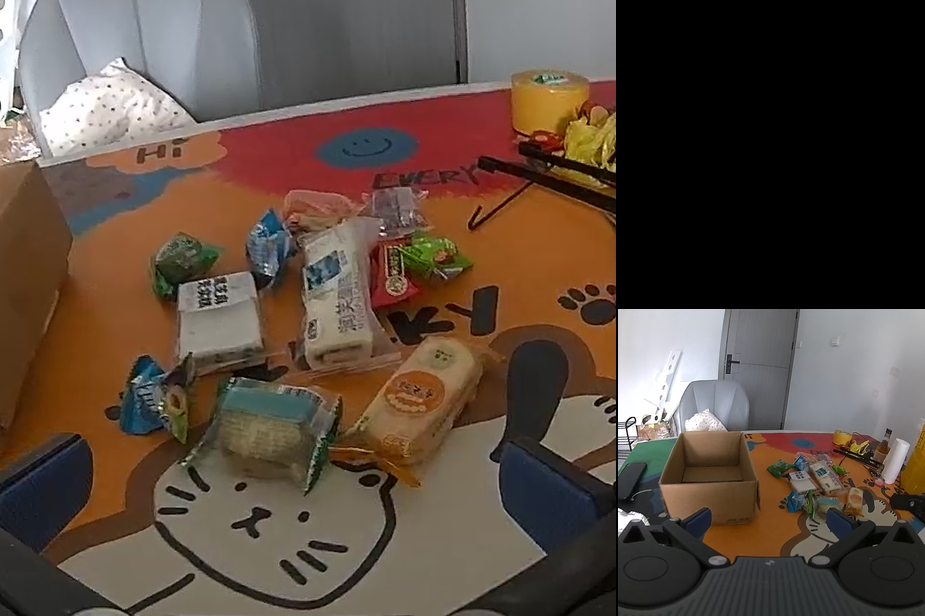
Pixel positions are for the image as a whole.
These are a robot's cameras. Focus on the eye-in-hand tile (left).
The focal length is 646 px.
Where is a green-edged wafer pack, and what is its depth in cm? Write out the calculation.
Location: (269, 433)
Edges: (213, 416), (330, 446)
Size in pixels = sqrt((330 - 213)^2 + (446 - 416)^2) = 121 px
Actual size: about 6.4 cm
Depth = focal length * actual size / size in pixels = 646 * 6.4 / 121 = 34.2 cm
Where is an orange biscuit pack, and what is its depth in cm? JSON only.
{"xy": [422, 399], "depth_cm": 32.1}
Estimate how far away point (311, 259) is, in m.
0.44
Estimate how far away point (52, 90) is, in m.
1.15
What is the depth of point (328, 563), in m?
0.28
